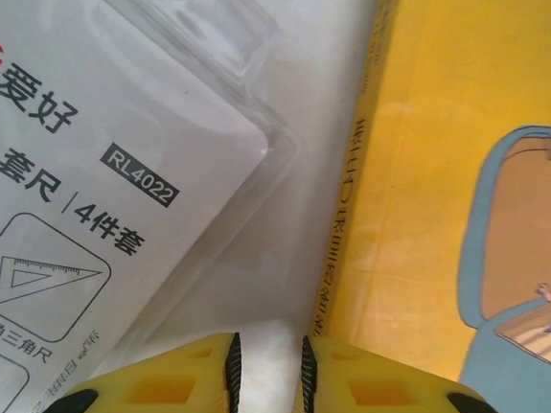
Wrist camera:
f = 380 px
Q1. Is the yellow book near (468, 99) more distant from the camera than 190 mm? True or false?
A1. false

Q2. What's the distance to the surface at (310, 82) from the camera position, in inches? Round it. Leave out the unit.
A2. 4

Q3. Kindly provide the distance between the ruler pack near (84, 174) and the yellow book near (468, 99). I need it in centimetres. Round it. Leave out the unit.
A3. 9

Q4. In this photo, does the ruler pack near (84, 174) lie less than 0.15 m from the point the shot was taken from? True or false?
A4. true

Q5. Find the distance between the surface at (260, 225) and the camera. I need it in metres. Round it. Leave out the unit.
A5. 0.10

